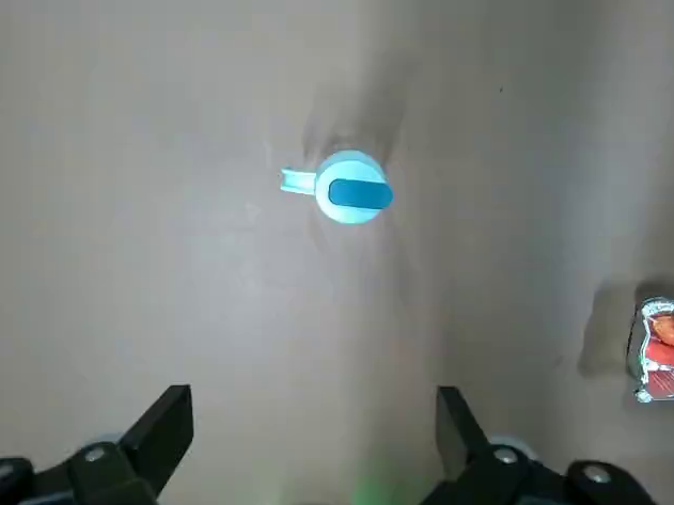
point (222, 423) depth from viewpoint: 626 mm.
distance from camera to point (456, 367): 604 mm.
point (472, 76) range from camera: 500 mm.
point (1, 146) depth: 517 mm.
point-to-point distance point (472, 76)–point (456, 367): 397 mm.
